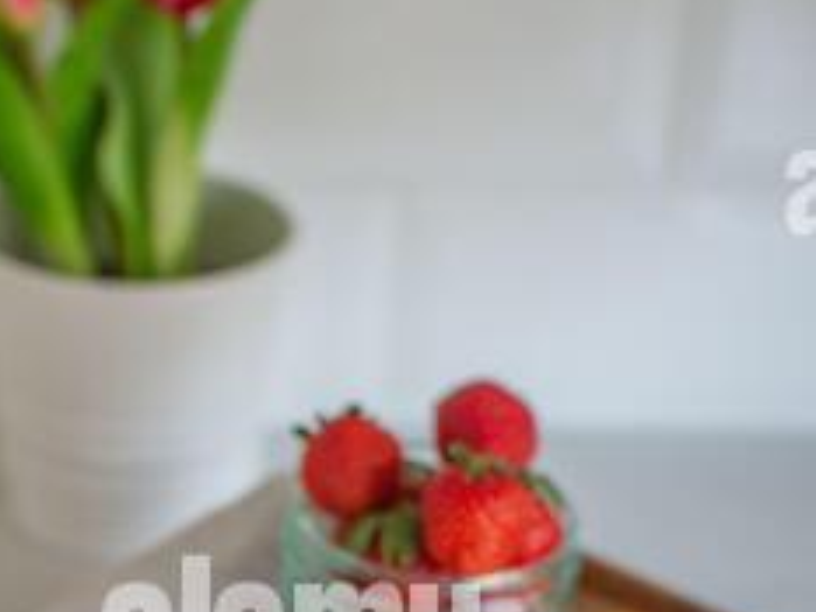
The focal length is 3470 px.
measured depth of the glass bowl near (499,599)	102.9 cm
measured depth of the white ceramic pot	120.6 cm
measured depth of the bowl of strawberries near (443,529)	101.5 cm
